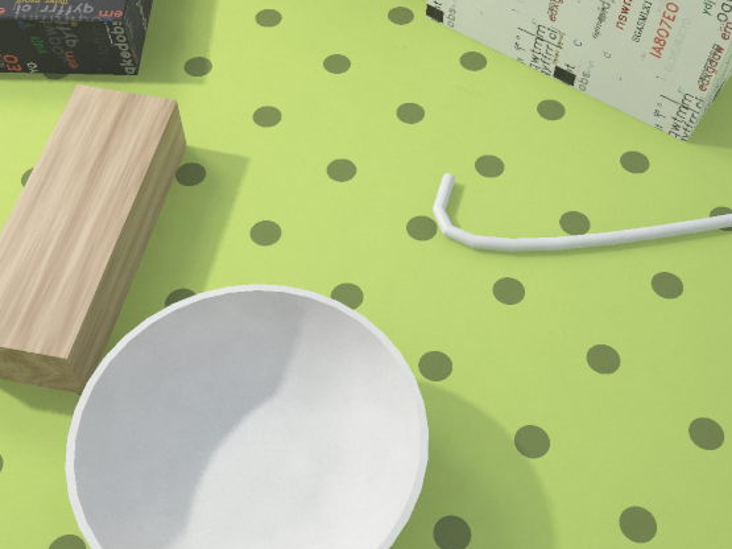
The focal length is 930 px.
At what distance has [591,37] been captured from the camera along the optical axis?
471 millimetres

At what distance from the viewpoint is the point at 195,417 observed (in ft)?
1.276

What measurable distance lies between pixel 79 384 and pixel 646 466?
24.0 cm

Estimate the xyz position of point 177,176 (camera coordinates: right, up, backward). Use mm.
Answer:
(-94, 49, -467)

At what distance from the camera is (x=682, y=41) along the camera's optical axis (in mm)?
440

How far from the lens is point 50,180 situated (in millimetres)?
423

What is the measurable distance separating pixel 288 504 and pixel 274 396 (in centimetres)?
4.8

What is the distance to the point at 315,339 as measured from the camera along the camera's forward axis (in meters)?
0.390

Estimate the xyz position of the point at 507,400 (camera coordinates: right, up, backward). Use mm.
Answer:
(61, -55, -400)

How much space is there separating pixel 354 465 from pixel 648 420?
0.129 m

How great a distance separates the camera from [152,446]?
377 millimetres

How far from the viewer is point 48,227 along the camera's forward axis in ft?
1.339

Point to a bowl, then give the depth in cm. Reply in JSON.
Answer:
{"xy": [247, 452], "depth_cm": 38.2}

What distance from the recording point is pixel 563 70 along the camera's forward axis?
1.634ft

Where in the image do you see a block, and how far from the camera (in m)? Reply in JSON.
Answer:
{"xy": [73, 242], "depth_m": 0.404}
